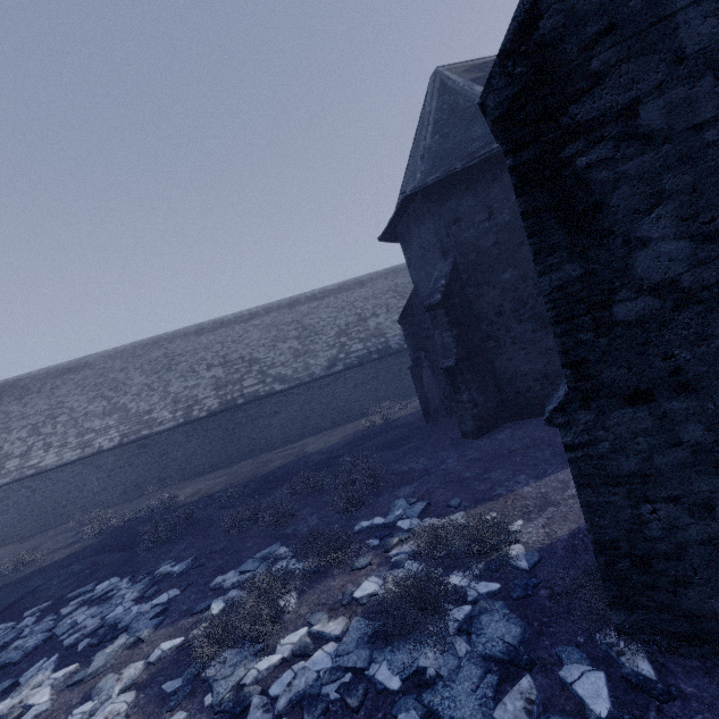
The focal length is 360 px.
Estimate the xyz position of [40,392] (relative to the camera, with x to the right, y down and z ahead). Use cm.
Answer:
(-1964, 201, 2232)

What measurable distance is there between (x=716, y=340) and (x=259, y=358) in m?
21.6

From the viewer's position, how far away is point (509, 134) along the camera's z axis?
3.04 m

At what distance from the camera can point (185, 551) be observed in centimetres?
908

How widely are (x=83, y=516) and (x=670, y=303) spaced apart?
72.0ft

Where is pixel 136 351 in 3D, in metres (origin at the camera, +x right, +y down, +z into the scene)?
(-15.03, -0.55, 24.51)

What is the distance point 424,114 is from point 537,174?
461 inches

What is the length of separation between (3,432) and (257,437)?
14182 millimetres

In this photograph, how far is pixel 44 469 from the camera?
1803 cm

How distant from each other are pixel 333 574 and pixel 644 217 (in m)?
6.17

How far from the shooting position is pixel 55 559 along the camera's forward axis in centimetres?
1226

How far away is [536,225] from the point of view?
10.0ft

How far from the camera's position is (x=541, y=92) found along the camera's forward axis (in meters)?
2.88

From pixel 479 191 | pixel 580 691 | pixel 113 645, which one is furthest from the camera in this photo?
pixel 479 191

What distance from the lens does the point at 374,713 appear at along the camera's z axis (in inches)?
135

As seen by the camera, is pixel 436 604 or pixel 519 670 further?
pixel 436 604

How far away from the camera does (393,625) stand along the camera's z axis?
4.24m

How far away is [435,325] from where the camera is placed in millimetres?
10661

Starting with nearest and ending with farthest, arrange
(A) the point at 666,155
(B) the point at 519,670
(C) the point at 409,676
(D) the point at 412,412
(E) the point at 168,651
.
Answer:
(A) the point at 666,155, (B) the point at 519,670, (C) the point at 409,676, (E) the point at 168,651, (D) the point at 412,412

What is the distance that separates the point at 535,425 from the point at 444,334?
135 inches

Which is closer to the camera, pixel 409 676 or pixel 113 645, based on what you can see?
pixel 409 676

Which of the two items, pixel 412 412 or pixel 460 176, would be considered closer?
pixel 460 176

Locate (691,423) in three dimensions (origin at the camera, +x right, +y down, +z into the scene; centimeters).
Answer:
(256, 49, 281)
